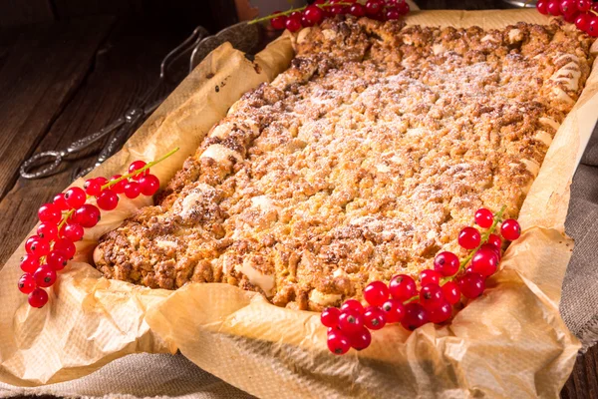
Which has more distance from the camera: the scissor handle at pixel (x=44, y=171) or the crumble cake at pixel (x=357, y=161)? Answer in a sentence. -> Of the crumble cake at pixel (x=357, y=161) and the scissor handle at pixel (x=44, y=171), the more distant from the viewpoint is the scissor handle.
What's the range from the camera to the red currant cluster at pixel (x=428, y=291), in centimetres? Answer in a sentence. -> The range from the camera to the red currant cluster at pixel (x=428, y=291) is 44.7 cm.
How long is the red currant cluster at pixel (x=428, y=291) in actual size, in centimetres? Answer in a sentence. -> Measured end to end, the red currant cluster at pixel (x=428, y=291) is approximately 9.2 cm.
